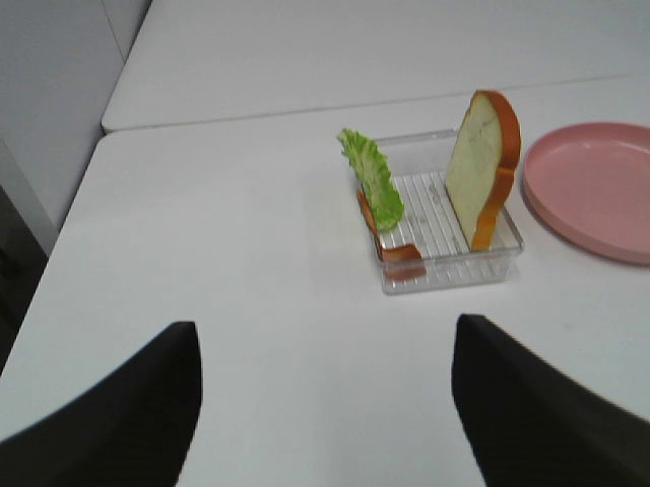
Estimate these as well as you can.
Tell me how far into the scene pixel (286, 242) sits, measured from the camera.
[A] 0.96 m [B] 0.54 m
B
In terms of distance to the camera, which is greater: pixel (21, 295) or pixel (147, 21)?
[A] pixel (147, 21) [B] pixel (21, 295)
B
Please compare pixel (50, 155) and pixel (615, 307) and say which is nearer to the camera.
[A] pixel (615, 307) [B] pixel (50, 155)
A
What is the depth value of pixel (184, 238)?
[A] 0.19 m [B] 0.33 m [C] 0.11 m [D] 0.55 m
D
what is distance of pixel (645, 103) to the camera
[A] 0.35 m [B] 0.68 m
B
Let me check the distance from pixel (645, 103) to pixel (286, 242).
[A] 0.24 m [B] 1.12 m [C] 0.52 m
C
